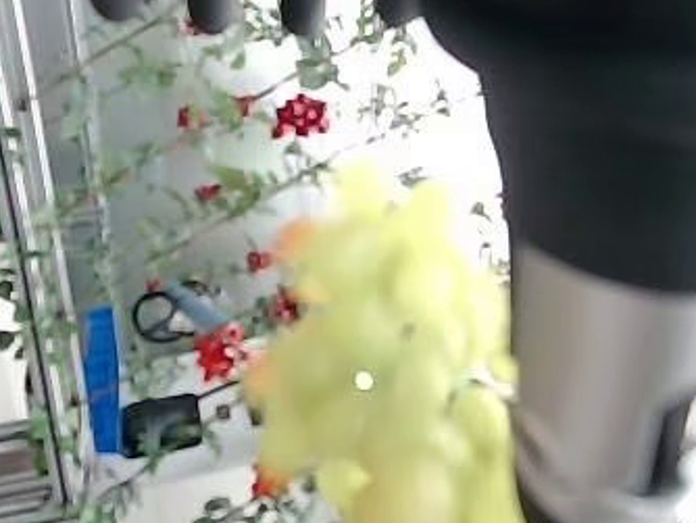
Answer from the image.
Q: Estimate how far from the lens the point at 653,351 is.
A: 8.4 cm
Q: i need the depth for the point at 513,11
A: 6.7 cm
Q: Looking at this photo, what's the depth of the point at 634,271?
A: 7.8 cm
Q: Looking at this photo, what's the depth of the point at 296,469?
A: 19.5 cm
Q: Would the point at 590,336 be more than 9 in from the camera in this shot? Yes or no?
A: No
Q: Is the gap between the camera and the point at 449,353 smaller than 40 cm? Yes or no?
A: Yes
